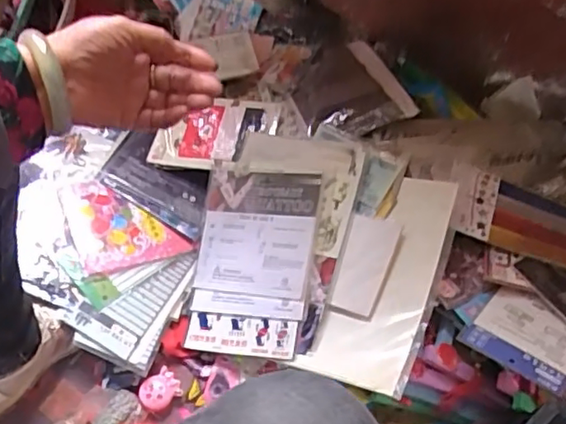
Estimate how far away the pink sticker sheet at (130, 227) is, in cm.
82.9
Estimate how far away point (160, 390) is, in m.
0.760
